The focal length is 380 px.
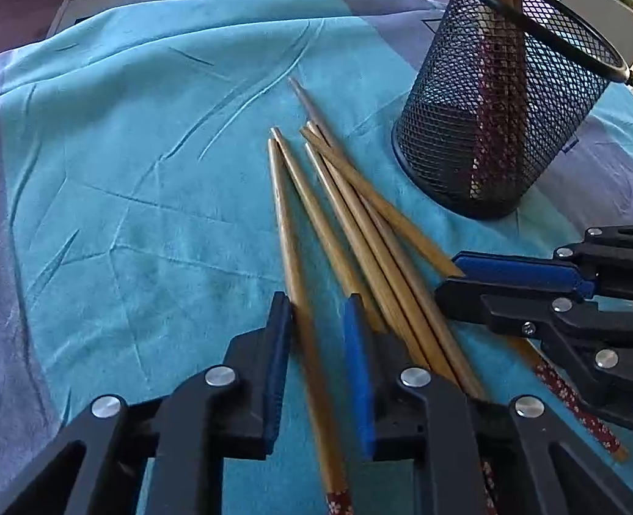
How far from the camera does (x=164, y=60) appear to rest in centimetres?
17.5

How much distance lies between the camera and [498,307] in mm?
118

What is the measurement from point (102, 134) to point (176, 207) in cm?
5.7

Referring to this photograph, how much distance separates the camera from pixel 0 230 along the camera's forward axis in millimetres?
113

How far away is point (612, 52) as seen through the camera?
0.111 metres

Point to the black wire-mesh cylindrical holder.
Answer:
[501,109]

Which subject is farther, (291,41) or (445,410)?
(291,41)

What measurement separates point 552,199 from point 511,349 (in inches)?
4.48

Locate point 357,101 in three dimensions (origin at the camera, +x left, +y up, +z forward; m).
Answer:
(-0.023, 0.086, 0.196)

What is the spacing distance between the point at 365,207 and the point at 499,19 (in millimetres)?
91

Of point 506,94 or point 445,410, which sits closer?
point 445,410

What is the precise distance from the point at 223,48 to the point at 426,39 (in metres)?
0.168

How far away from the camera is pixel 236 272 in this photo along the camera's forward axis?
132 mm

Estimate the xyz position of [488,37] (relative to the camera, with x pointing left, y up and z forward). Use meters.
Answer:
(-0.063, 0.077, 0.108)

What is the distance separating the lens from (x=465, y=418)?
7.2 cm

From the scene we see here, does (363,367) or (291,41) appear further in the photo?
(291,41)

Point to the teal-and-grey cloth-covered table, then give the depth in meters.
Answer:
(66, 196), 0.128 meters

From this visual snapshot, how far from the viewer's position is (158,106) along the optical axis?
0.161m

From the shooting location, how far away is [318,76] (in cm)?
20.0
